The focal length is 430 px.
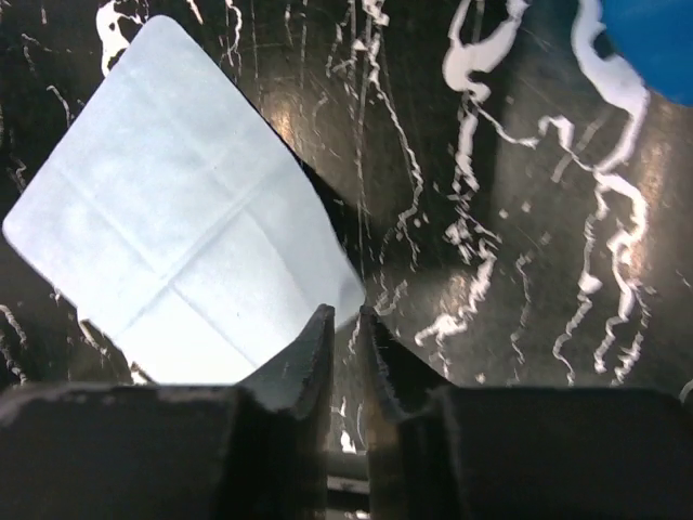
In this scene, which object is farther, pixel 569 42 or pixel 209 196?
pixel 209 196

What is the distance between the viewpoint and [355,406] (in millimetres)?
204

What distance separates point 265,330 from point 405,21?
138mm

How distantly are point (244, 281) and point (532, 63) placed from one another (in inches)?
5.47

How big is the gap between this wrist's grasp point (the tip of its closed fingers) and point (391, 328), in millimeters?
41

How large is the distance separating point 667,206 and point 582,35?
65mm

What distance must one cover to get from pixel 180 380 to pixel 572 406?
8.64 inches

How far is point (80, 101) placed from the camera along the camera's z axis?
0.559ft

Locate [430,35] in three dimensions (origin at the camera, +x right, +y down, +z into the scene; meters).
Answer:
(0.026, -0.076, 0.139)

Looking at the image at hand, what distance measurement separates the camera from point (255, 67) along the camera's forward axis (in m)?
0.153

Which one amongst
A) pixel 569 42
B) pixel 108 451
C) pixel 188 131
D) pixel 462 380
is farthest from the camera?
pixel 462 380

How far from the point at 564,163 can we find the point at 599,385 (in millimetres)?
96

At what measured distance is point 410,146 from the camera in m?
0.154

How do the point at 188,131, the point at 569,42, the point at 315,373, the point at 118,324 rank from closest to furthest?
the point at 315,373
the point at 569,42
the point at 188,131
the point at 118,324

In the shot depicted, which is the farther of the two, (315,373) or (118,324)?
(118,324)

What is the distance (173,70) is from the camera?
0.522 ft

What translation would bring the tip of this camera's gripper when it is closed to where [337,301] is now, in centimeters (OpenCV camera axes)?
(-0.4, -0.3, 3.5)

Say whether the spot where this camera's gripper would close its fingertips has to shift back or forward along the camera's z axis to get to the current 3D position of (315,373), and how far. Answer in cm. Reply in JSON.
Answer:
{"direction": "back", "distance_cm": 6.1}

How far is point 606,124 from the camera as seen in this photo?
5.49 inches

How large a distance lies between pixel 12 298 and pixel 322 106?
0.193m

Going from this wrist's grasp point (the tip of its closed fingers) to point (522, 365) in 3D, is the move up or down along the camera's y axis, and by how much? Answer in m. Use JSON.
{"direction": "down", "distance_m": 0.024}

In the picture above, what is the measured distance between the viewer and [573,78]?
0.136 metres

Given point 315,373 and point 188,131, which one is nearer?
point 315,373

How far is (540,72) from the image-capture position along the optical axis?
13.7 centimetres

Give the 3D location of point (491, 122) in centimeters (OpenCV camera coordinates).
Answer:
(4.8, -4.9, 14.6)

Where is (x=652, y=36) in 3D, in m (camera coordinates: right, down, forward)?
(0.091, -0.069, 0.127)

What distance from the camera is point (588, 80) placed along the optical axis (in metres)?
0.136
